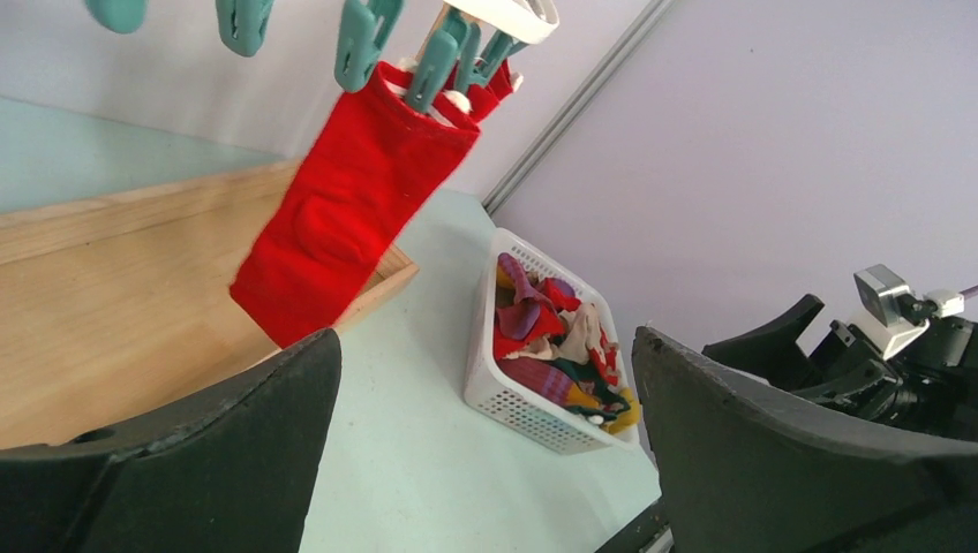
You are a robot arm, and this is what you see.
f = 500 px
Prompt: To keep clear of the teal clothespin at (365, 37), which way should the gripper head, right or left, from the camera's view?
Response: right

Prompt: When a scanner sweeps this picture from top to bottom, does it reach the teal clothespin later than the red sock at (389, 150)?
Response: no

